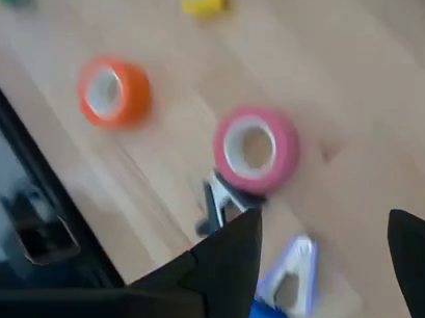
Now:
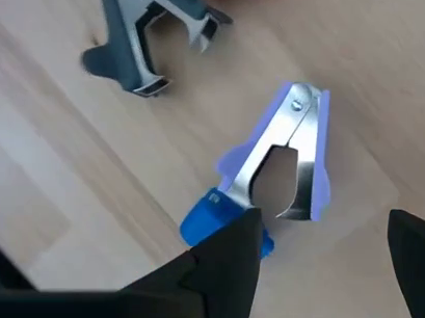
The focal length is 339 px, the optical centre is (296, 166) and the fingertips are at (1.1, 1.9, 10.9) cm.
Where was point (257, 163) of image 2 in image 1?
[278, 283]
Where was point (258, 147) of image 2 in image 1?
[278, 274]
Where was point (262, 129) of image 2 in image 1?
[280, 261]
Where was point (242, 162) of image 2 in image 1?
[270, 283]
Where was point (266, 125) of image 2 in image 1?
[282, 259]
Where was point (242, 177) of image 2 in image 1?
[270, 291]
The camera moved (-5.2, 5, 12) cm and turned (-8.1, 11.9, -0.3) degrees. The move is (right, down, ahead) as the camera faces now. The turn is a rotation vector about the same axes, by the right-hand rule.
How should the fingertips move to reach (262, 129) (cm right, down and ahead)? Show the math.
Same point in image 1: (280, 261)
Lens distortion: small
Corrected for the turn = (280, 261) rotated by (8.1, -11.9, 0.3) degrees = (209, 213)
Disparity in y = 213 - 129 = 84 px
Pixels from centre = 213 - 166 = 47 px
Depth = (focal length × move down - pixels from centre × move ahead) / disparity = (339 × 5 - 47 × 12) / 84 = (1695 - 564) / 84 = 1131 / 84 = 13.5 cm
Right of the camera = (x - centre x) × depth / focal length = (262 - 296) × 13.5 / 339 = -1.4 cm
Down from the camera = (y - centre y) × depth / focal length = (129 - 166) × 13.5 / 339 = -1.5 cm
Offset = (right, down, depth) - fingertips = (-1.4, -1.5, 13.5) - (1.1, 1.9, 10.9) = (-2.5, -3.4, 2.6) cm
Would the fingertips close on that exact spot? no
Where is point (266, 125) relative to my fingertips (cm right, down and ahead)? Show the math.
Same point in image 1: (282, 259)
Lens distortion: small
Corrected for the turn = (282, 259) rotated by (8.1, -11.9, 0.3) degrees = (211, 211)
Disparity in y = 211 - 125 = 86 px
Pixels from centre = 211 - 166 = 45 px
Depth = (focal length × move down - pixels from centre × move ahead) / disparity = (339 × 5 - 45 × 12) / 86 = (1695 - 540) / 86 = 1155 / 86 = 13.4 cm
Right of the camera = (x - centre x) × depth / focal length = (266 - 296) × 13.4 / 339 = -1.2 cm
Down from the camera = (y - centre y) × depth / focal length = (125 - 166) × 13.4 / 339 = -1.6 cm
Offset = (right, down, depth) - fingertips = (-1.2, -1.6, 13.4) - (1.1, 1.9, 10.9) = (-2.3, -3.5, 2.5) cm
Would the fingertips close on that exact spot? no
